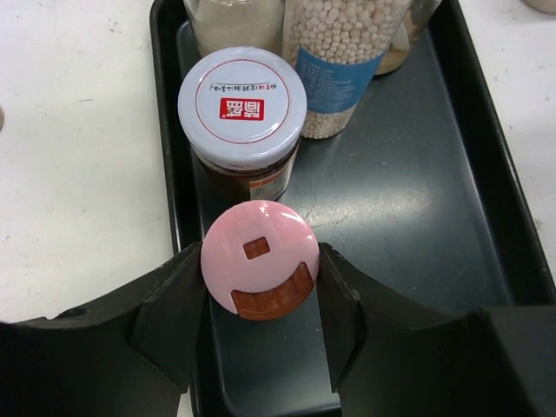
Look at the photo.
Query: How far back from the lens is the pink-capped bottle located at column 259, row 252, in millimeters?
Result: 131 mm.
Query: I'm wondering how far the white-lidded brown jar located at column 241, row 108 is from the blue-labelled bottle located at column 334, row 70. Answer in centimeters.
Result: 5.6 cm.
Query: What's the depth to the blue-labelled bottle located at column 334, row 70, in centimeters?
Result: 17.6 cm.
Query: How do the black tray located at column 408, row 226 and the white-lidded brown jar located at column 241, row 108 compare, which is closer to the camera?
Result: The white-lidded brown jar.
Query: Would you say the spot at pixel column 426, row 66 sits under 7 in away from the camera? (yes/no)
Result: No.
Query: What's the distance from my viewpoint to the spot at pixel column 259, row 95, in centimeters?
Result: 16.1 cm.
